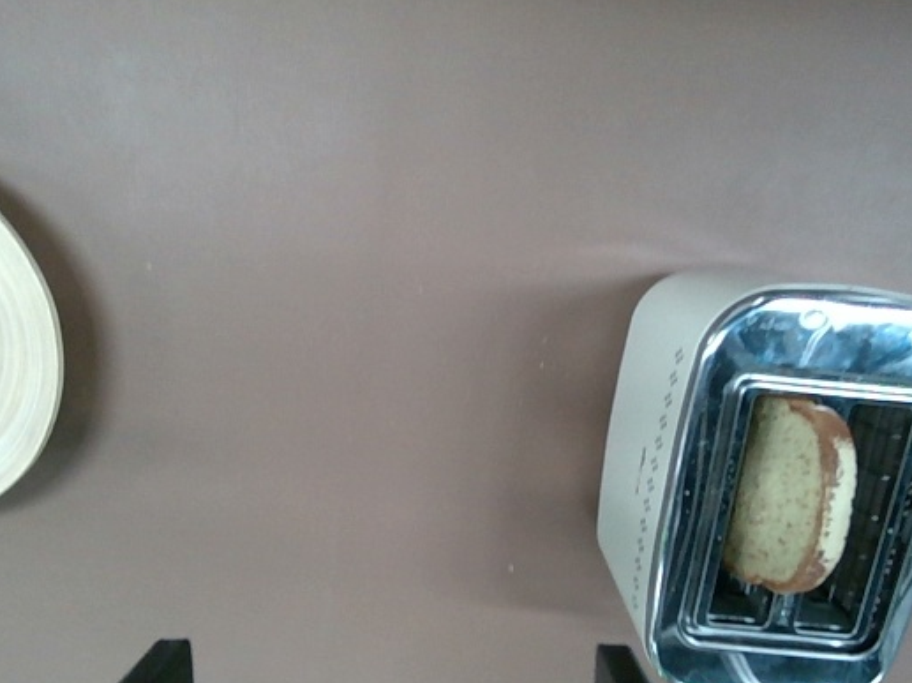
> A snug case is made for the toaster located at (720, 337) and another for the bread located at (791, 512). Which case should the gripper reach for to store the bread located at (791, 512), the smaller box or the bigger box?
the smaller box
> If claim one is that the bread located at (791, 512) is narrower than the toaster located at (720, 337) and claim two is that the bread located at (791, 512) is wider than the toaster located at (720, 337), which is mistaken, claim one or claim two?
claim two
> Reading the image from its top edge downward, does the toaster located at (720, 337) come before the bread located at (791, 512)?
yes
